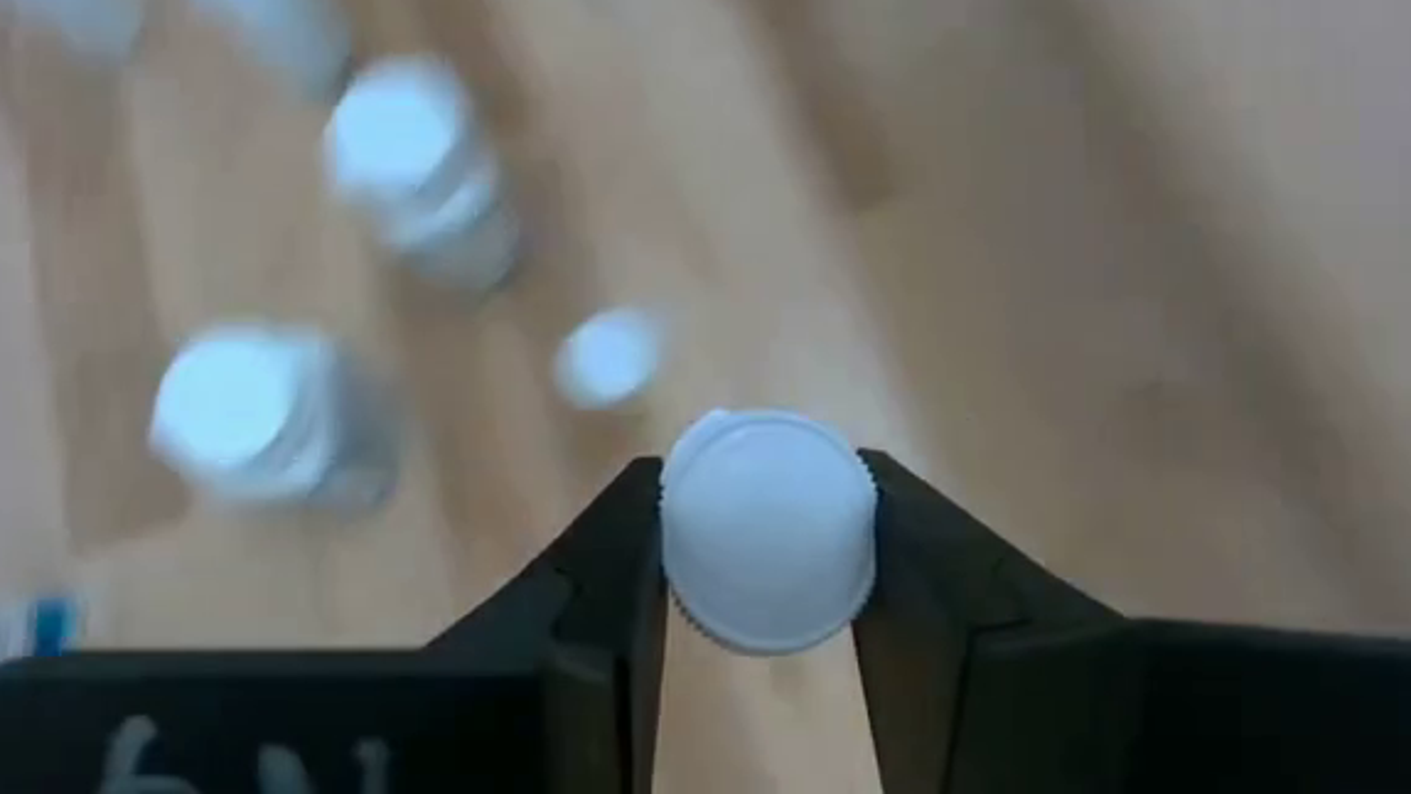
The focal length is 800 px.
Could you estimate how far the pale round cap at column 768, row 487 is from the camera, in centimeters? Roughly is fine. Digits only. 9
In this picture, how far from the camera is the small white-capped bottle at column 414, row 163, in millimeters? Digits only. 239
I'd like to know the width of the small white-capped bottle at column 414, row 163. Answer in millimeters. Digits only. 47
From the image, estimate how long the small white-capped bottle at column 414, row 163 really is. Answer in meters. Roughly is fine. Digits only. 0.08
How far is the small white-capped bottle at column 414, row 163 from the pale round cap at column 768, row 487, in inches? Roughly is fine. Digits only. 7
